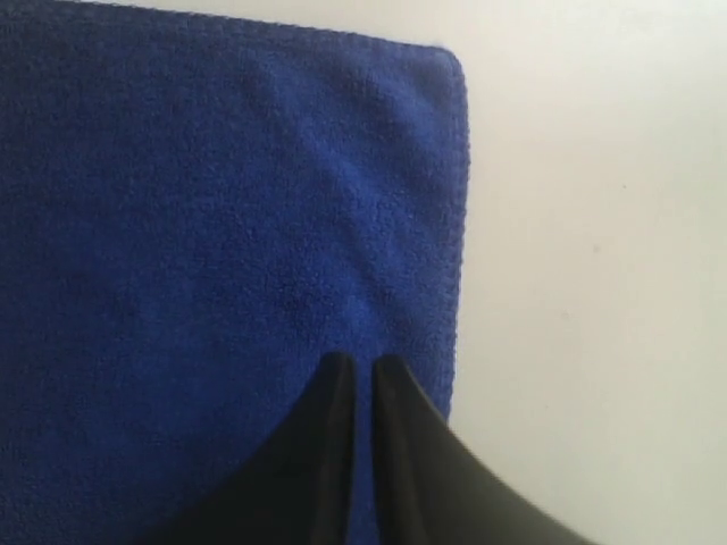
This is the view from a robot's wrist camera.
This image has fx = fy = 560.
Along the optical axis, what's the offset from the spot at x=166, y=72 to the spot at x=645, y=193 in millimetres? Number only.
33
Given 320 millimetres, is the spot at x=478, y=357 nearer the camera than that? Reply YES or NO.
YES.
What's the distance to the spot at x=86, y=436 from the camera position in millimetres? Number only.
143
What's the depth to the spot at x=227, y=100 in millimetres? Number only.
158
